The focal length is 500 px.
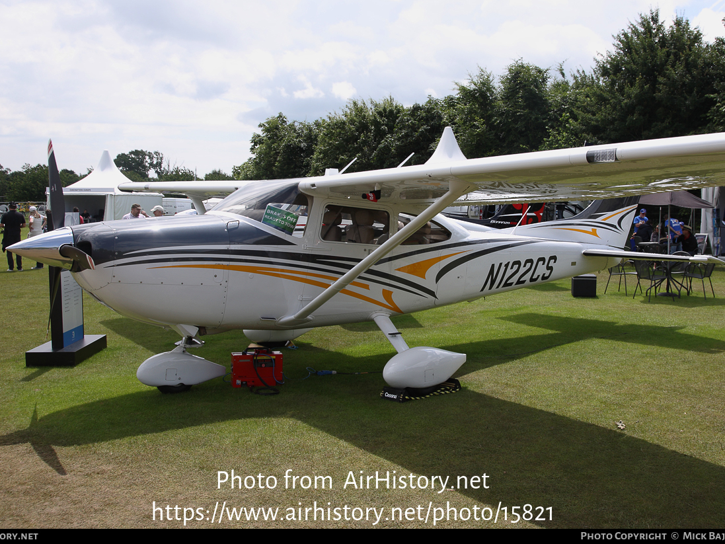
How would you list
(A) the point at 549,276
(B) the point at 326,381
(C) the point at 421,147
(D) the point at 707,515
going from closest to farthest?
(D) the point at 707,515
(B) the point at 326,381
(A) the point at 549,276
(C) the point at 421,147

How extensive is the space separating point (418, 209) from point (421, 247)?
1.52 feet

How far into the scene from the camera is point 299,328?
18.9 feet

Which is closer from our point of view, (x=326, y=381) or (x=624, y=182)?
(x=624, y=182)

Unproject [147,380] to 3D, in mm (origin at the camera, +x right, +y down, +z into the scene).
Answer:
(-2185, 1102, 5072)

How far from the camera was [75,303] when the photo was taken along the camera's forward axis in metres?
6.57

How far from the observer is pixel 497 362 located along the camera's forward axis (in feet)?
21.5

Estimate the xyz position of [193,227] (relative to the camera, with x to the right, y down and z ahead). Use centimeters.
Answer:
(-163, -44, 483)

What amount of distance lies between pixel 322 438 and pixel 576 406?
8.36 feet

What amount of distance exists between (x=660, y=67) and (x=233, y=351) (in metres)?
21.4

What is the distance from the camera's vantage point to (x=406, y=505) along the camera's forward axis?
10.6 feet

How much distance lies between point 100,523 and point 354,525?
151 centimetres

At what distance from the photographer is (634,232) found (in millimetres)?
18333

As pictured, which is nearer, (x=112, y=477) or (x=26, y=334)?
(x=112, y=477)

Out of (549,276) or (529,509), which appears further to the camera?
(549,276)

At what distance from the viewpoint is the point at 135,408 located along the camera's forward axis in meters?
4.79

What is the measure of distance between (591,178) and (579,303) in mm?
7093

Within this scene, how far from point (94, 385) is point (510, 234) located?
5.65 m

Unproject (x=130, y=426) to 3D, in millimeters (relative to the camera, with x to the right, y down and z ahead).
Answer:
(-2035, 1356, 4372)

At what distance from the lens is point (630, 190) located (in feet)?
16.7

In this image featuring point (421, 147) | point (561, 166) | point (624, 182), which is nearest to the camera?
point (561, 166)

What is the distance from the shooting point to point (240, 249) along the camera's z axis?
16.3ft

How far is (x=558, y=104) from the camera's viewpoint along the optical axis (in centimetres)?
2730
